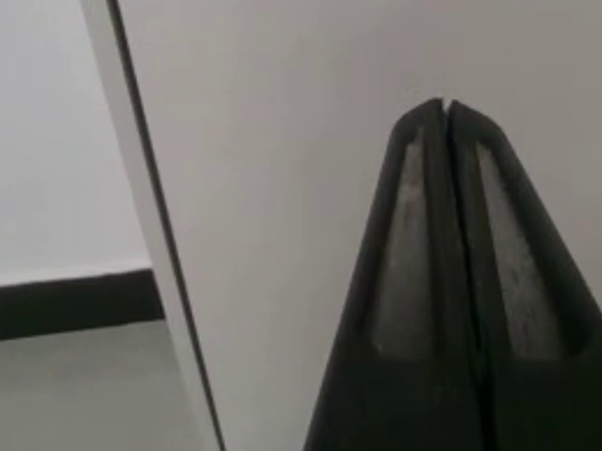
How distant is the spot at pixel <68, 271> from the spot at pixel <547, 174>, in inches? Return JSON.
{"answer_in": 20.7}
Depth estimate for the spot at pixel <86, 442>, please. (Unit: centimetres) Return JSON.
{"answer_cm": 70.8}
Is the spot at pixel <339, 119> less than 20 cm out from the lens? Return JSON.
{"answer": false}
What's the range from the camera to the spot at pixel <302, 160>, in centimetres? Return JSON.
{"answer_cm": 30.7}
